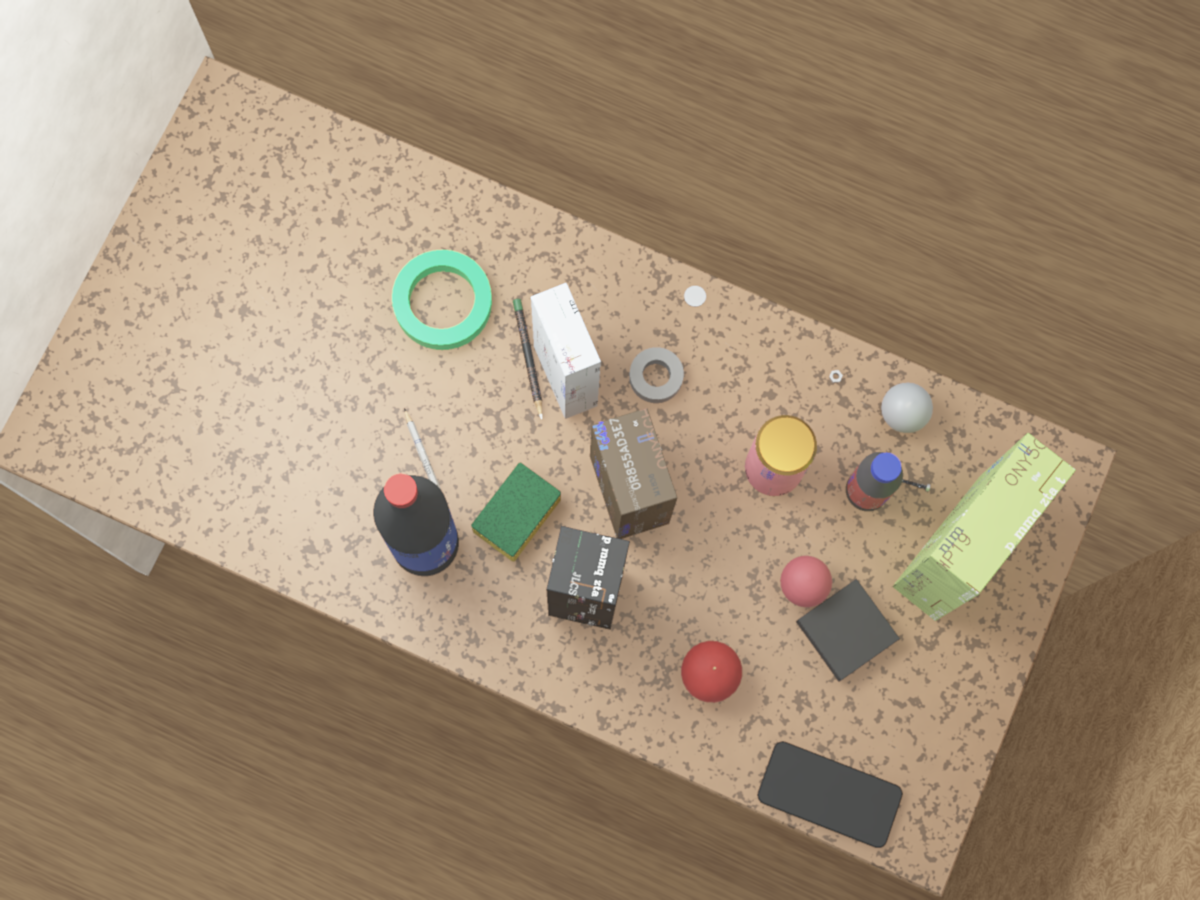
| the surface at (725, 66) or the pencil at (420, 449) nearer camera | the pencil at (420, 449) |
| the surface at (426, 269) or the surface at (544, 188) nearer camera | the surface at (426, 269) |
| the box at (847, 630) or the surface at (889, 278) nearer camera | the box at (847, 630) |
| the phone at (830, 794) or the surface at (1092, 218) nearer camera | the phone at (830, 794) |
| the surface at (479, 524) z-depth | 1.9m |
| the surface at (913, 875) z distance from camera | 1.9m |
